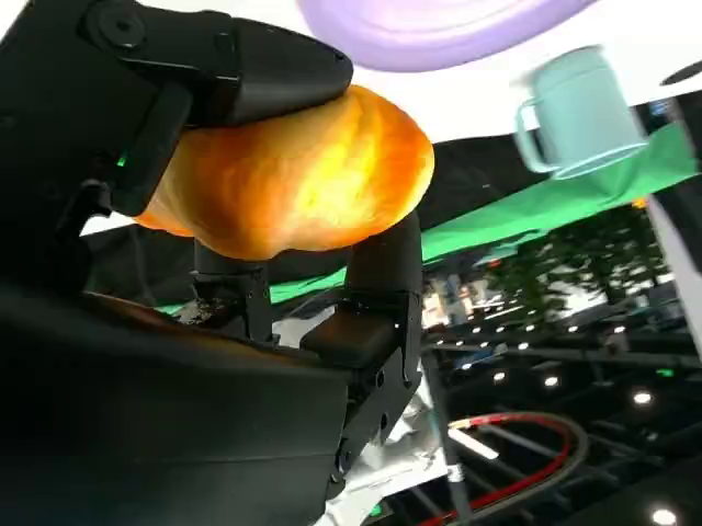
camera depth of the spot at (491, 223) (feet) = 3
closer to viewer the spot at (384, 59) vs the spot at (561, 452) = spot at (384, 59)
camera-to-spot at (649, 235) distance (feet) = 12
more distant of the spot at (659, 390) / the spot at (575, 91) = spot at (659, 390)
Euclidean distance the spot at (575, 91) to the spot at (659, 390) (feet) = 16
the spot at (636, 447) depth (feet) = 12
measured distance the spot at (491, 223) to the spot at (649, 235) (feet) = 12
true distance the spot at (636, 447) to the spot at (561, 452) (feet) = 2
